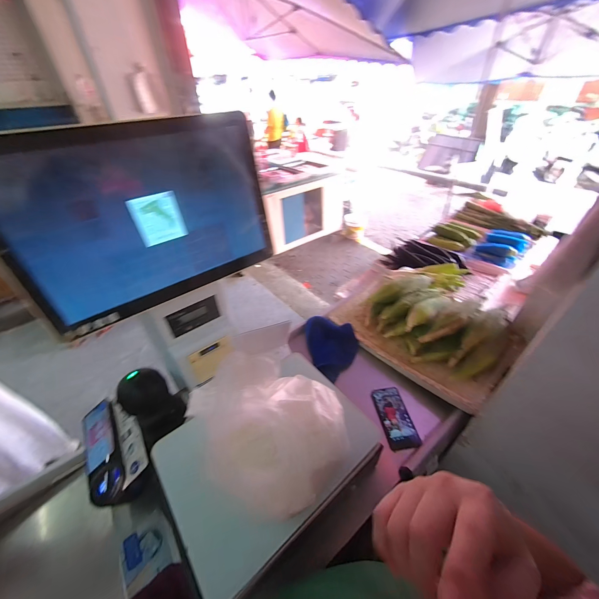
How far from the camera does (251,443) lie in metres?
0.30

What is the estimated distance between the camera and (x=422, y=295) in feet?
2.93

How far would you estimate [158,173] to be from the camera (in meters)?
0.39

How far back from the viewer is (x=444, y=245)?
1.89m

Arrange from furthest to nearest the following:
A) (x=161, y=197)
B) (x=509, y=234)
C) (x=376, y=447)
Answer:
(x=509, y=234) → (x=376, y=447) → (x=161, y=197)

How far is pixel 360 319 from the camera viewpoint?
0.98 meters

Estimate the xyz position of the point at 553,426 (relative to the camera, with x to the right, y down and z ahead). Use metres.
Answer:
(0.422, 0.210, 0.442)

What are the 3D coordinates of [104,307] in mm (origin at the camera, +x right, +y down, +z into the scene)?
(-291, 12, 397)

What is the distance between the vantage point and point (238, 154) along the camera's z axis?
16.99 inches

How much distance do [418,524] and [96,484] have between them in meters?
0.67

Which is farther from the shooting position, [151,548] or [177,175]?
[151,548]

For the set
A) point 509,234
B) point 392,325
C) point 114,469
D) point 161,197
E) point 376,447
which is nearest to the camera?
point 161,197

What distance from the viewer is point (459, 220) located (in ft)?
7.27

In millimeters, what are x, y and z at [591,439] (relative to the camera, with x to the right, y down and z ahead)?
(439, 211, 400)

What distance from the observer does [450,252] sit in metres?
1.52

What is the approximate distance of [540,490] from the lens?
51.3 centimetres

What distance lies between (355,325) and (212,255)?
2.126ft

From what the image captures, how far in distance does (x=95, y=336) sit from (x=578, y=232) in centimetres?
279.6

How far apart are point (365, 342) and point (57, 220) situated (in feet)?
2.64

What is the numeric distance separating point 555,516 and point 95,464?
93.9 centimetres

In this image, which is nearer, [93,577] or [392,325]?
[93,577]

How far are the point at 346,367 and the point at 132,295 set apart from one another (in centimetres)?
64.2

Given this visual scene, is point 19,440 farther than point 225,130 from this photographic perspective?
Yes
